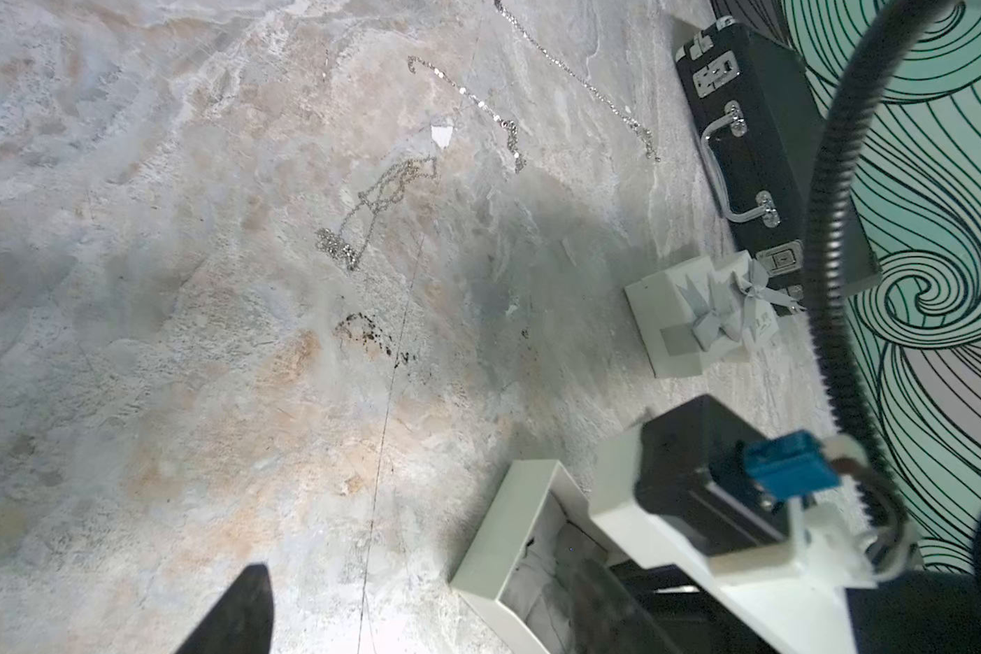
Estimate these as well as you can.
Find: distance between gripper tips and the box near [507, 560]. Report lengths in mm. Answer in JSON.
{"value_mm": 145}
